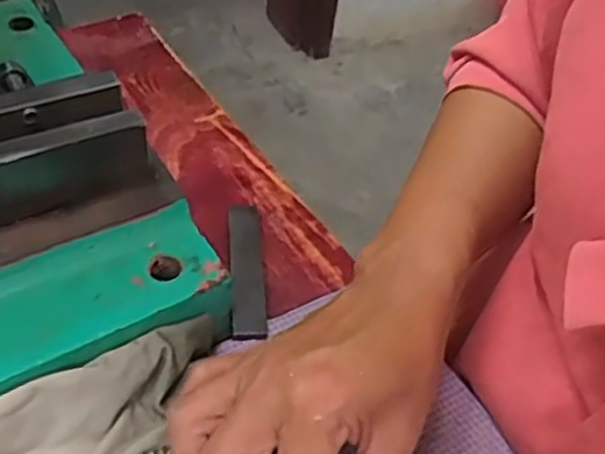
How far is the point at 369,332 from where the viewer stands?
0.295 meters

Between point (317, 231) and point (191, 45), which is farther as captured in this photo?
point (191, 45)

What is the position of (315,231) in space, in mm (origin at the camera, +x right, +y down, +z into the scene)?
(8, 2, 452)

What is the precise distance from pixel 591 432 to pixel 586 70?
0.452ft

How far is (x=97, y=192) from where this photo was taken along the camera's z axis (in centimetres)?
35.1

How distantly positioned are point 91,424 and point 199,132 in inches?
9.09

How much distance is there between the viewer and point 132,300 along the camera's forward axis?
1.086 ft

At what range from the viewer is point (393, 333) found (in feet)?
0.990

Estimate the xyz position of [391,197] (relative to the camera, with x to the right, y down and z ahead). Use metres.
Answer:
(0.187, -0.062, 1.556)

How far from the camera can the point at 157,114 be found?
0.503m

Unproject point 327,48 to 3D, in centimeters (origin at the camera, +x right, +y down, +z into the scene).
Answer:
(6.4, -45.7, 189.5)

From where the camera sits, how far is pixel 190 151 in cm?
48.3

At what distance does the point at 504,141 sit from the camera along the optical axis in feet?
1.260

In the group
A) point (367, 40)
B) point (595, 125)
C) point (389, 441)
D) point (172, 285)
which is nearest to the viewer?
point (595, 125)

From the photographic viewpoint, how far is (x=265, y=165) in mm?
489

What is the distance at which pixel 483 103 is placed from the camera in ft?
1.303

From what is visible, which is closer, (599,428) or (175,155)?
(599,428)

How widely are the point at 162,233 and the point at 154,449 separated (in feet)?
0.324

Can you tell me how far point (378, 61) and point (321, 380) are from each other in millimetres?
1711

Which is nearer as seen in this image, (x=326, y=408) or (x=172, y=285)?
(x=326, y=408)

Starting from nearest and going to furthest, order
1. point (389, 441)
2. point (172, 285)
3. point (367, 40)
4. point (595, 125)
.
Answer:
1. point (595, 125)
2. point (389, 441)
3. point (172, 285)
4. point (367, 40)

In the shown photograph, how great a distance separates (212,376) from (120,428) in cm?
5.2

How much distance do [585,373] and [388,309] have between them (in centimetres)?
8.1
